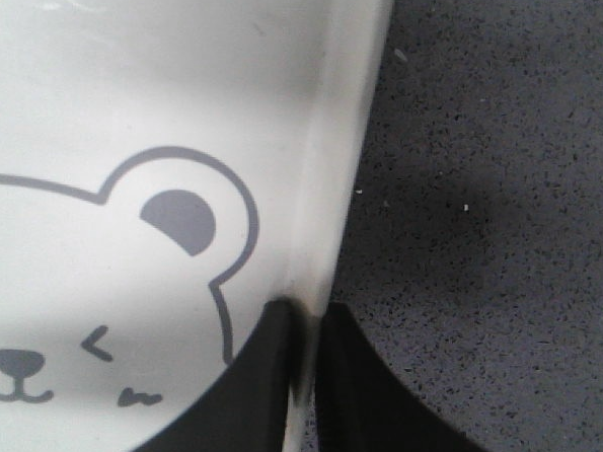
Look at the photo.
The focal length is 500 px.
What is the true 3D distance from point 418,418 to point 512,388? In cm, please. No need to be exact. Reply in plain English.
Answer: About 21cm apart.
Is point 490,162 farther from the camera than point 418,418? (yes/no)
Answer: Yes.
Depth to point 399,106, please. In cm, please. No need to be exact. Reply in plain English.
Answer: The depth is 23cm.
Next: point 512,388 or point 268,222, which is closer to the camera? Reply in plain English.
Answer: Point 268,222.
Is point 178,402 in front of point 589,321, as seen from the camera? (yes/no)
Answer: Yes.
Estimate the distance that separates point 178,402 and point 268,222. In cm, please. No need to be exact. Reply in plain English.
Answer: It comes to 5cm.
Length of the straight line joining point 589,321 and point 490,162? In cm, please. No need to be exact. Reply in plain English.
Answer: 9cm or so.
